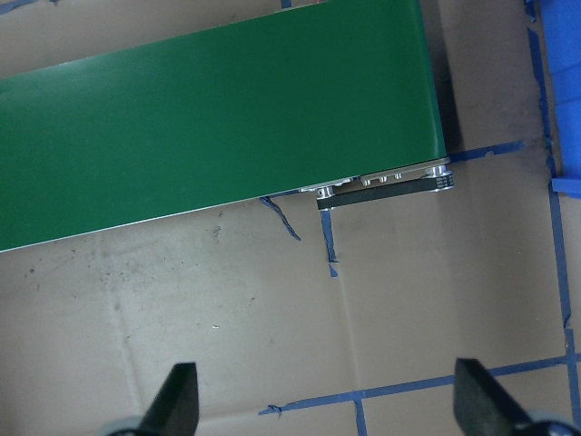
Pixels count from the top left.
Compared with point (420,184), is point (12,36) closer to the camera?
Answer: no
I'd like to know the distance between point (108,335) and point (557,197). I need it in millimetres. Roughly is fine.
Answer: Looks like 512mm.
Depth estimate for point (108,335), please. I need it in millimetres. Roughly is fine.
Answer: Estimated at 476mm.
which one closer to camera, point (267,349) or point (132,152)?
Answer: The closer one is point (132,152).
Estimate how far from the lens point (557,197) is. I need it in millimetres. Roughly is fine.
Answer: Approximately 443mm.
What's the range from the camera to point (170,289) in millimetres? Roughly is fine.
Answer: Roughly 467mm from the viewpoint.
What distance is there between point (420,184) and point (12,36) in millimetres? Roughly is fine.
Answer: approx 442mm
